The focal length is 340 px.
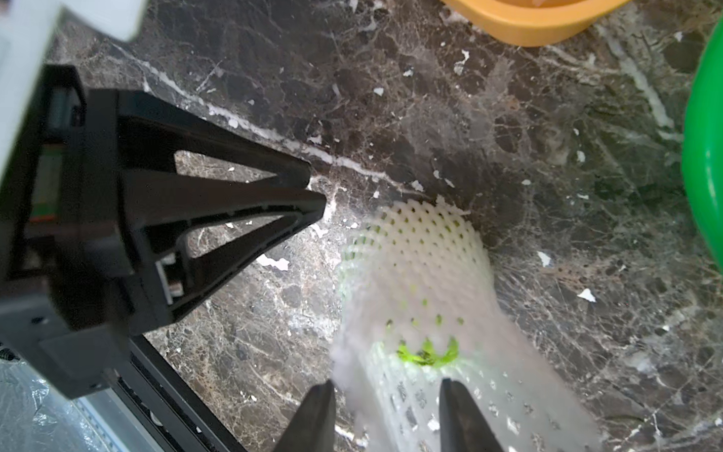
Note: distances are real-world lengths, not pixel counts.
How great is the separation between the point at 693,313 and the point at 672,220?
0.04 metres

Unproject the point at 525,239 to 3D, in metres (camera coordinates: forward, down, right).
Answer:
(0.187, 0.007, 0.093)

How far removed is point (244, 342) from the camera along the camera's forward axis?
27.3 centimetres

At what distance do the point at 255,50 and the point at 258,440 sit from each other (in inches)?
10.77

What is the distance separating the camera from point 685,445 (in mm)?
173

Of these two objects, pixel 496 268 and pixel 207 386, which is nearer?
pixel 496 268

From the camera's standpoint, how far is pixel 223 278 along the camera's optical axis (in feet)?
0.52

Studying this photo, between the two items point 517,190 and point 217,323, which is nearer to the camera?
point 517,190

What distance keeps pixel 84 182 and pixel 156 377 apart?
0.26m

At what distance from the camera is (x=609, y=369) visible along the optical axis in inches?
7.12

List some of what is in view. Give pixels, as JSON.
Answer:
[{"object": "net", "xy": [416, 264]}]

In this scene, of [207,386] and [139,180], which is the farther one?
[207,386]

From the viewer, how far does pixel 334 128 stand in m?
0.22

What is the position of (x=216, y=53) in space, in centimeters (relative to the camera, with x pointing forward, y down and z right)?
(24.5, -11.6, -10.3)

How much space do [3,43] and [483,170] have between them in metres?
0.19

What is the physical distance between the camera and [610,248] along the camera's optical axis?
172mm

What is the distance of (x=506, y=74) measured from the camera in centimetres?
17.8

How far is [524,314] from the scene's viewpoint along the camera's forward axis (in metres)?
0.19
